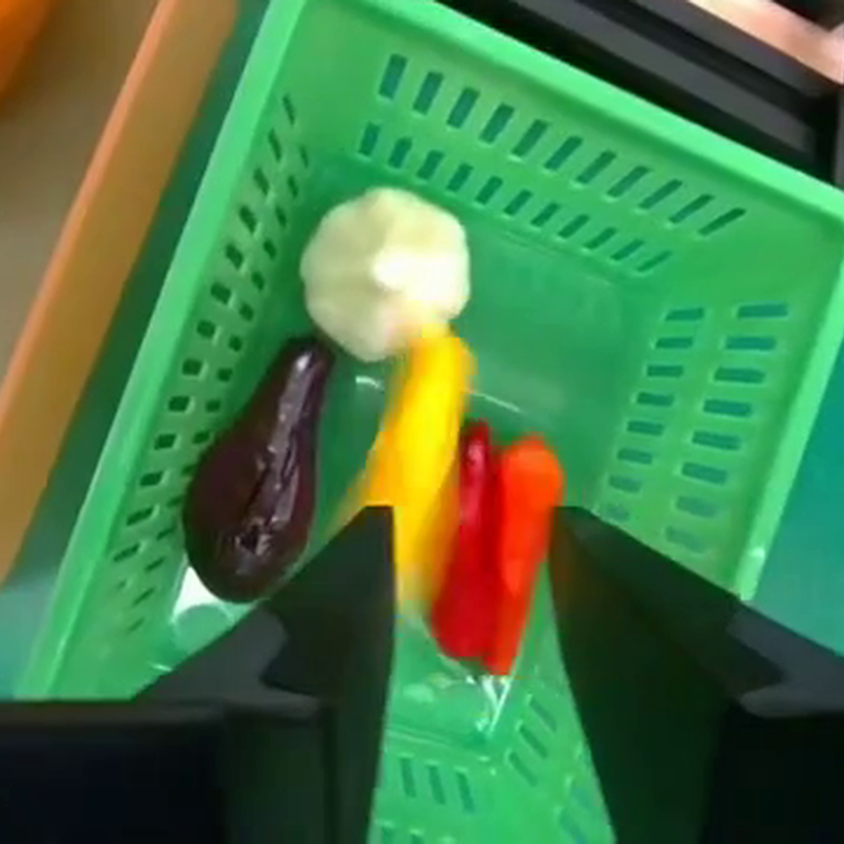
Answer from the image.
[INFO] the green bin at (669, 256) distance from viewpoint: 169 mm
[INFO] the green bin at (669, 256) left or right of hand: right
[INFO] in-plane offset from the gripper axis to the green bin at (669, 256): right by 45 mm, up by 30 mm
